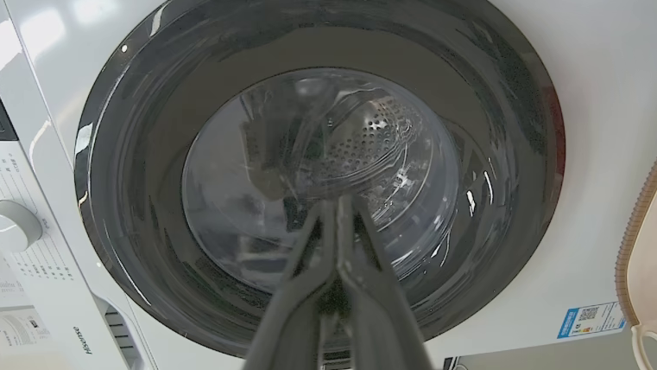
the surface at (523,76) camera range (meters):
0.396
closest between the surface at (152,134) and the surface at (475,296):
surface at (152,134)
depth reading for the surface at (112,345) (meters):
0.595
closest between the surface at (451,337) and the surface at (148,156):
surface at (148,156)
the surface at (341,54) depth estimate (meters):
0.377
